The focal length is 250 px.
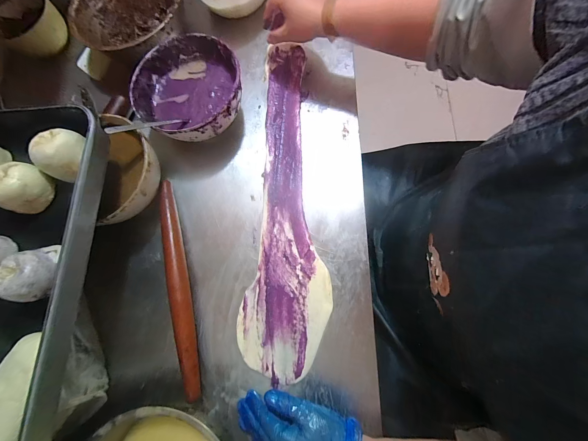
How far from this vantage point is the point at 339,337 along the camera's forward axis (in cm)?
36.2

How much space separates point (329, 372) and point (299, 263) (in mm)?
161

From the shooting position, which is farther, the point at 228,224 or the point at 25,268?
the point at 228,224

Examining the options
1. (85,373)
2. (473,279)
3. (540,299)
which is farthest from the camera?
(85,373)

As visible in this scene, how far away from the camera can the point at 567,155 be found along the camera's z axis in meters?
0.158

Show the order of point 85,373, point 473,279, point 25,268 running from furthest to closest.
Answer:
point 85,373 > point 25,268 > point 473,279

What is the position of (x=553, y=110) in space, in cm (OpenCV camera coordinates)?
(18.2, -7.7, 17.3)

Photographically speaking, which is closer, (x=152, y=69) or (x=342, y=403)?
(x=342, y=403)

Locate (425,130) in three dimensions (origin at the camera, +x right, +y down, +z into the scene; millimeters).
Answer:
(417, -285, 784)

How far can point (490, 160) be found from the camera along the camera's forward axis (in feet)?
0.665

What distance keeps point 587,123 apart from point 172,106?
0.497 meters

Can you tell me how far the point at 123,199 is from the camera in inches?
15.19

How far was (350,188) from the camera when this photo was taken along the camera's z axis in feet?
1.334

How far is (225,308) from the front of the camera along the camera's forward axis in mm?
390

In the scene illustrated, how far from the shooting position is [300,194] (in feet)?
1.350

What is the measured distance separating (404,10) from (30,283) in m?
0.565

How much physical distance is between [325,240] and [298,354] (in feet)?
0.573

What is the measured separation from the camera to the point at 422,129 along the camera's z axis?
0.785 m

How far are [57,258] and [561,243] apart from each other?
1.591 ft

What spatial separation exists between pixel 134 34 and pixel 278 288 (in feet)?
1.955

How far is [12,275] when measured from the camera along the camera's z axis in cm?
28.2

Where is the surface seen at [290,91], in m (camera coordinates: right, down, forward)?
(-0.006, -0.240, 0.460)

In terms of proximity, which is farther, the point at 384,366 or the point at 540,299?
the point at 384,366
